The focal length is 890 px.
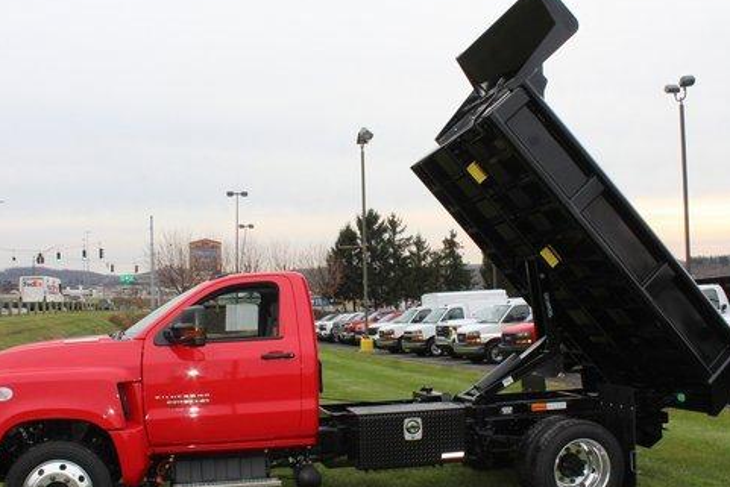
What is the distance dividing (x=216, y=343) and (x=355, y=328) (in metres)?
33.5

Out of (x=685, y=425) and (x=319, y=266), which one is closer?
(x=685, y=425)

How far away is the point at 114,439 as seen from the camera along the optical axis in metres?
6.45

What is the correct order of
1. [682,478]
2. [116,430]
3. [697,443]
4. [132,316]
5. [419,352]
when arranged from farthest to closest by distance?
[132,316], [419,352], [697,443], [682,478], [116,430]

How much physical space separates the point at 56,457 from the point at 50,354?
773mm

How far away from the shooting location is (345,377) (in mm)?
20296

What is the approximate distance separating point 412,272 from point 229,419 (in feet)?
233

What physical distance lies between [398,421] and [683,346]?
7.63ft

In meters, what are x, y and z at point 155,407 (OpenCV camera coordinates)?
(-1.55, 1.21, 6.55)

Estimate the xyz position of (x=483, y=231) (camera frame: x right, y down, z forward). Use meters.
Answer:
(1.07, -0.11, 8.01)

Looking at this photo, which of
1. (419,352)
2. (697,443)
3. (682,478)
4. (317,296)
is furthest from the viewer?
(317,296)

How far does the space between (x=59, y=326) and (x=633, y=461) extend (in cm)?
4558

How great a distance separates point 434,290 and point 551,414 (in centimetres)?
7102

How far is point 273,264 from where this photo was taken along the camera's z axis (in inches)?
2732

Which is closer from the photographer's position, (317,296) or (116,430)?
(116,430)

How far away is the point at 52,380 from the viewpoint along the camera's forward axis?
644 cm

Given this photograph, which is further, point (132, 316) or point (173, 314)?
point (132, 316)

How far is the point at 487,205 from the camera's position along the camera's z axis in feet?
24.8

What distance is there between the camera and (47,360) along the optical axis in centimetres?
658

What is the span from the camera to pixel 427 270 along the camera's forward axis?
257ft

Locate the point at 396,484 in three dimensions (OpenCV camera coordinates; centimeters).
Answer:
(29, 222, 813)

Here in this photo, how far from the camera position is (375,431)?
7040 mm

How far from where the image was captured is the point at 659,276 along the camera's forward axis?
685cm
